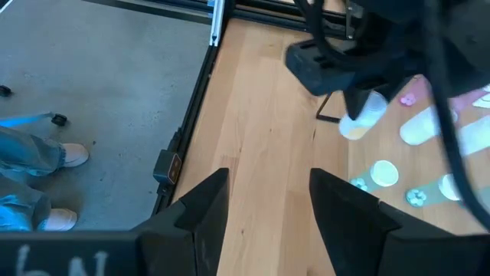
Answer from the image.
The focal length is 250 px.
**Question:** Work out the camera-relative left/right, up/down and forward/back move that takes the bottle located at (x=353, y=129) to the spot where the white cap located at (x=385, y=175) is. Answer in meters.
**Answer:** 0.015 m right, 0.049 m down, 0.042 m back.

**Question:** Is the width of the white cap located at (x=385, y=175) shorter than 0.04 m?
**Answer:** Yes.

